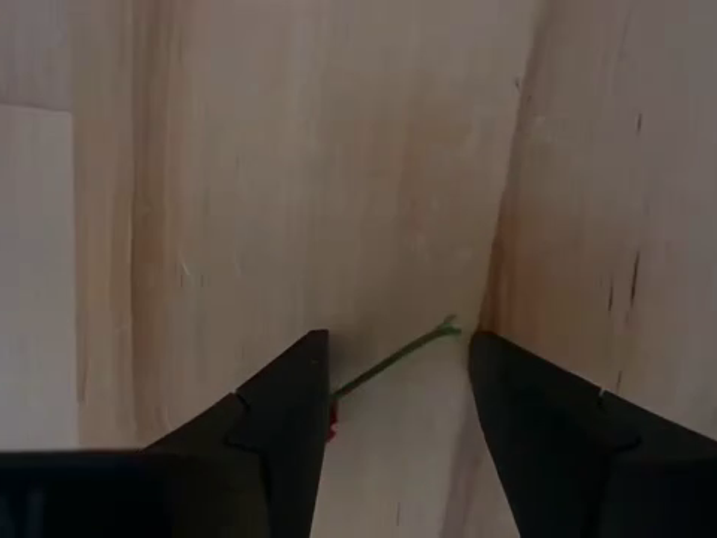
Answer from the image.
* **Euclidean distance to the thin green cherry stem seen at (401, 351) from fingertips:** 3 mm
